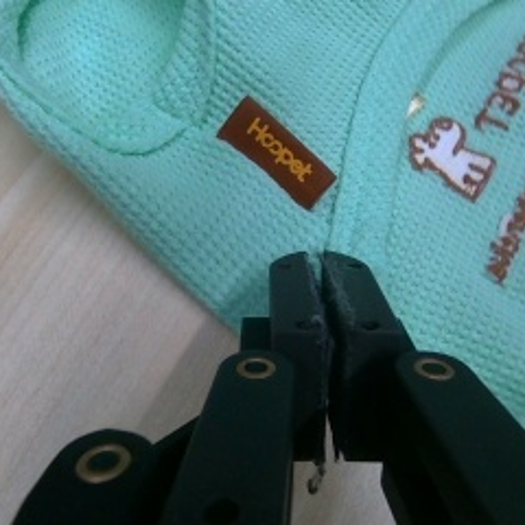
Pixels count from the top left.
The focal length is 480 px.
Prompt: Camera stays still; the mint green cloth at (517, 125) moves. Right or left to be horizontally centred?
A: left
B: right
Response: A

Prompt: quick one: does the mint green cloth at (517, 125) move right or left to get to the small brown label?
A: left
B: right
Response: A

